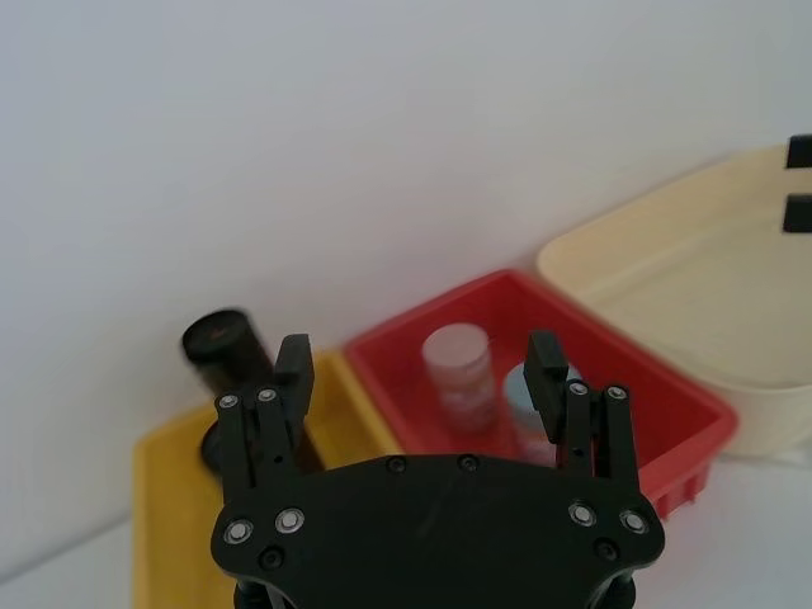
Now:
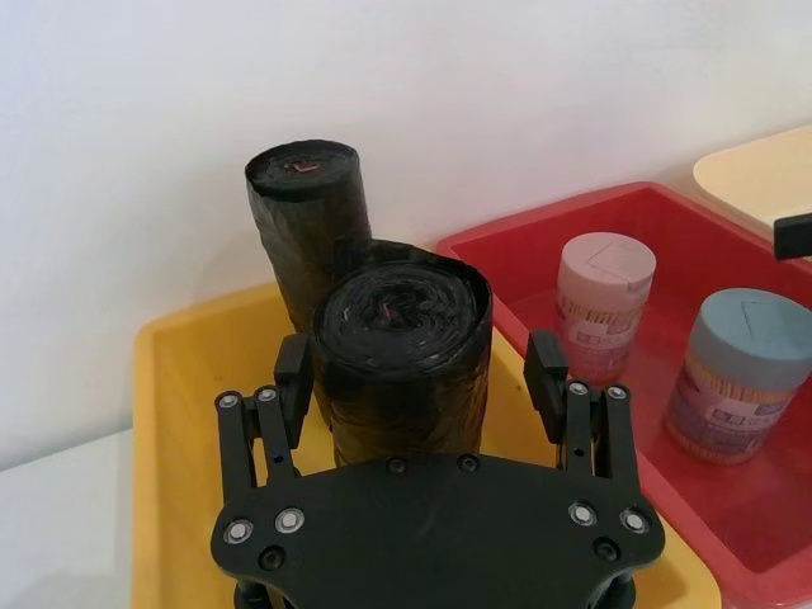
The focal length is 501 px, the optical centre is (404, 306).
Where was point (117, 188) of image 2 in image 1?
[104, 358]
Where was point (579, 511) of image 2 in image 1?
on the gripper
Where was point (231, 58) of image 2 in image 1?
[166, 269]
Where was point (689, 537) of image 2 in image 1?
hidden
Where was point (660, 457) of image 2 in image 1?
hidden
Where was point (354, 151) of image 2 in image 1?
[248, 314]
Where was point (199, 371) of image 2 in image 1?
[181, 467]
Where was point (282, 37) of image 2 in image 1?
[196, 249]
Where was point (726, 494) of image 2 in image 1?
hidden
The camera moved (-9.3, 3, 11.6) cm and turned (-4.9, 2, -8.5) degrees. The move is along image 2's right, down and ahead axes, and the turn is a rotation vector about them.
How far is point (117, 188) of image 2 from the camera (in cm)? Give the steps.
Match in image 1: (104, 358)
Lens distortion: small
Without the rotation = (104, 358) rotated by (4.9, -2, 8.5) degrees = (79, 269)
Disparity in y = 269 - 188 = 81 px
Pixels from centre = 269 - 306 = -37 px
Depth = (focal length * move down - pixels from centre * move ahead) / disparity = (501 * 3 - (-37) * 11.6) / 81 = (1503 - (-429.2)) / 81 = 1932.2 / 81 = 23.9 cm
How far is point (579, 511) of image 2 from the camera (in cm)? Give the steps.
Match in image 1: it moves with the camera, so can't triangulate
Depth ≈ 10.7 cm
